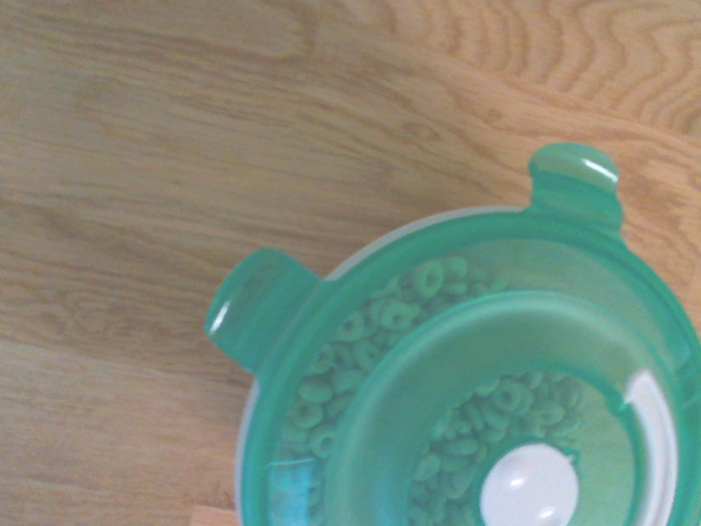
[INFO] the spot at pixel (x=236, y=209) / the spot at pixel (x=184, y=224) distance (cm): 2.0
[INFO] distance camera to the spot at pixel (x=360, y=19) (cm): 30.4
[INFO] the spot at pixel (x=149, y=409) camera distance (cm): 30.0
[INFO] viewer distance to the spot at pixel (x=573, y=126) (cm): 33.1
